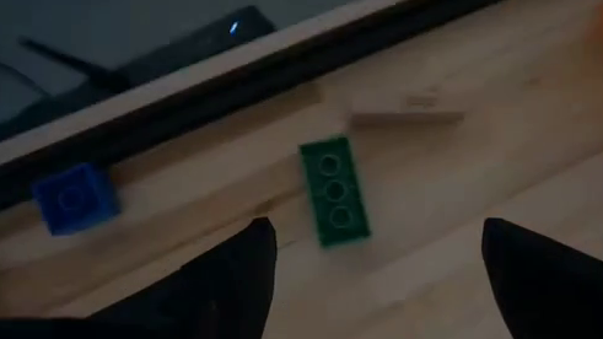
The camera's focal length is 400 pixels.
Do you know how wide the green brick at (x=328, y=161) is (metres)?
~0.03 metres.

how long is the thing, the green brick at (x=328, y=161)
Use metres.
~0.06 metres.

